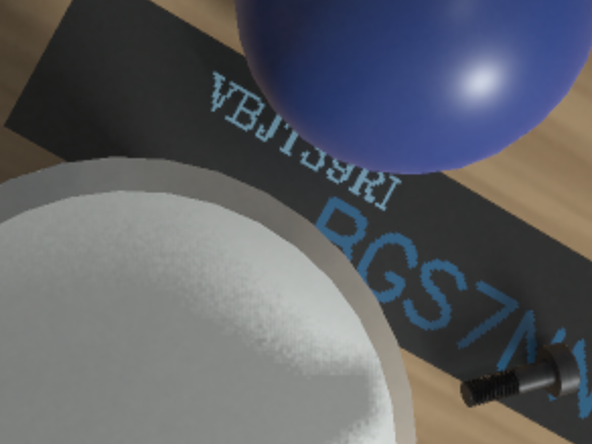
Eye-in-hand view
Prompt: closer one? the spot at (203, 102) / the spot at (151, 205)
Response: the spot at (151, 205)

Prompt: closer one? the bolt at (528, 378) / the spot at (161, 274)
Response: the spot at (161, 274)

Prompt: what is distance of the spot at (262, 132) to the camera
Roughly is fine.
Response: 0.25 meters

